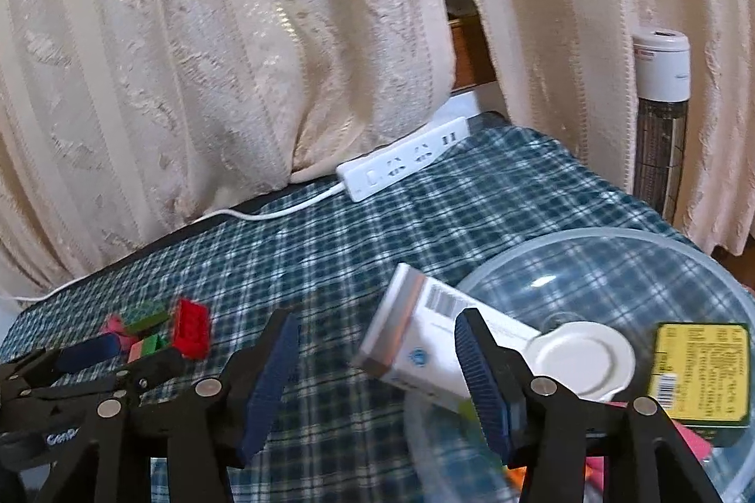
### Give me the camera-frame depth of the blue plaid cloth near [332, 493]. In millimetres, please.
169mm

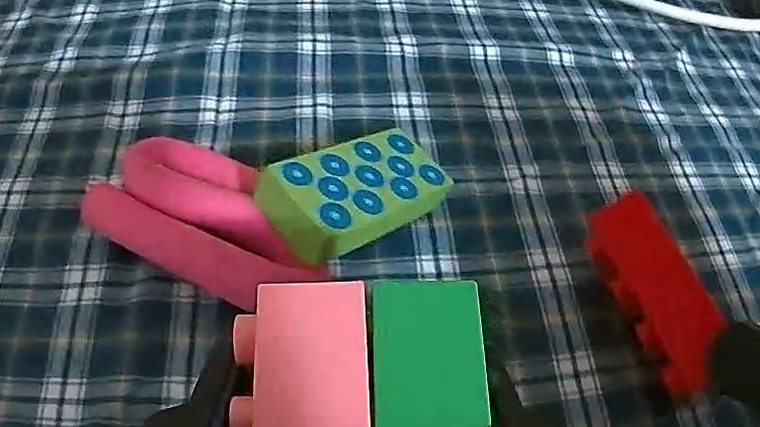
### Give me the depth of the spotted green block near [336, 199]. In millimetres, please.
173mm

